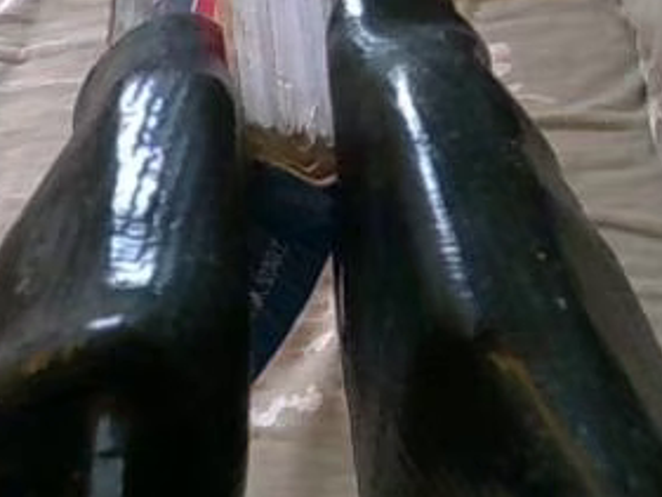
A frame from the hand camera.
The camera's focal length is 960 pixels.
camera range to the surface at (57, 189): 6.6 cm
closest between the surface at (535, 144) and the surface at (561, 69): The surface at (535, 144)
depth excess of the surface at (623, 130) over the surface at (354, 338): 49.5 cm
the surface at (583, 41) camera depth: 61.6 cm
